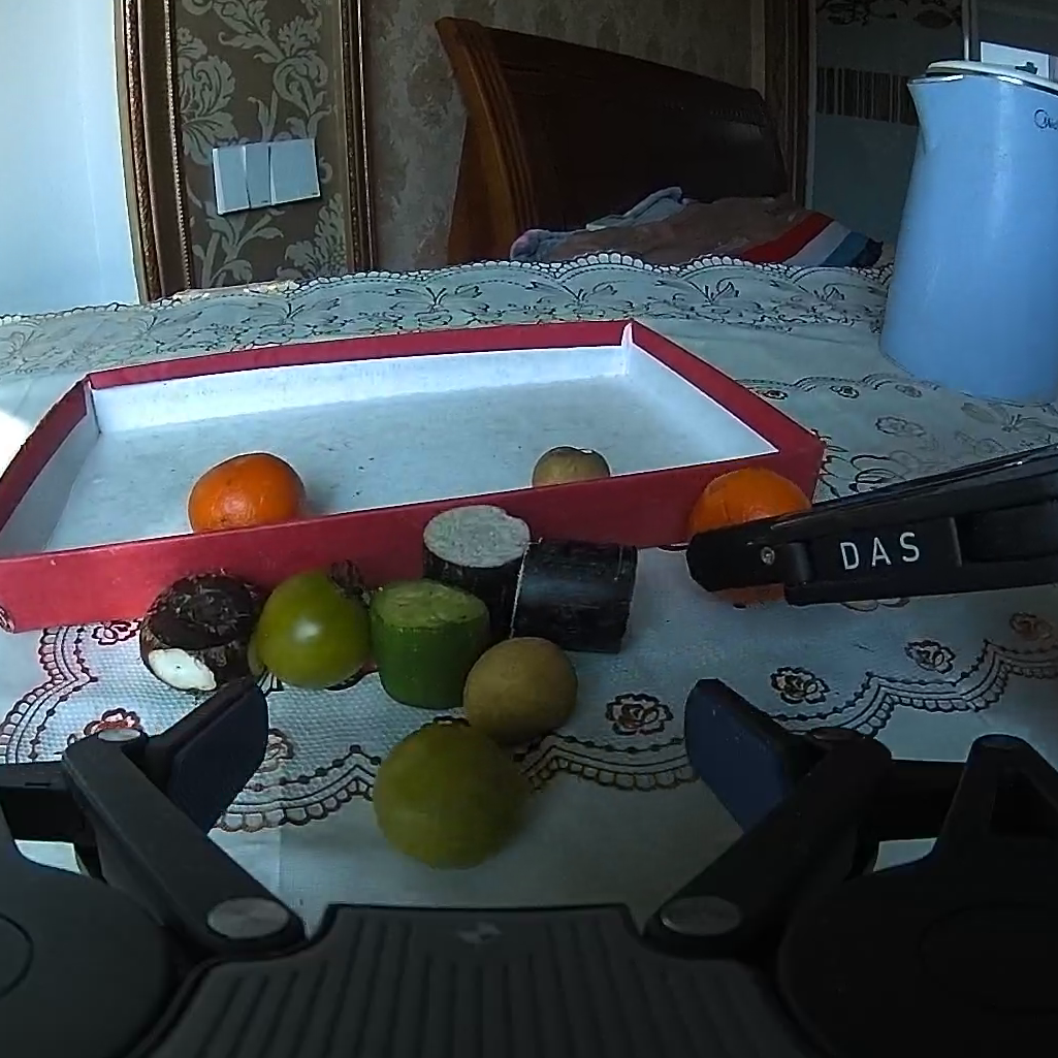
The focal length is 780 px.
width of the green tomato at [310, 631]?
A) 0.048 metres
B) 0.032 metres
B)
Who's closer to the camera, the green tomato at [310, 631] or the light blue kettle?
A) the green tomato
B) the light blue kettle
A)
distance from the wooden headboard at [574, 132] to the light blue kettle at [992, 267]?
A) 1.164 metres
B) 0.701 metres
A)
